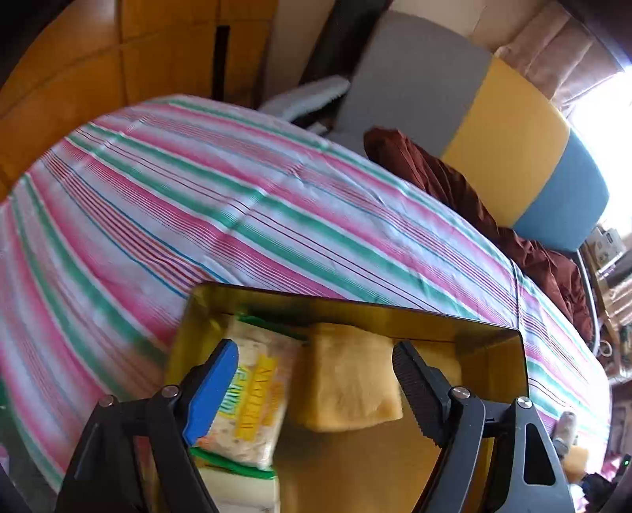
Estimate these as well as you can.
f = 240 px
Question: Find the depth of the gold tin at (490,343).
Answer: 18.7 centimetres

Question: How far is the spot at (139,272) from where the picture was taken?
Answer: 17.5 centimetres

Question: Does the spot at (357,298) appear deeper in the image than the spot at (294,156)? (Y/N)
Answer: N

Question: how far away is the spot at (201,296) from the camera in this shot
Answer: 13.7 centimetres

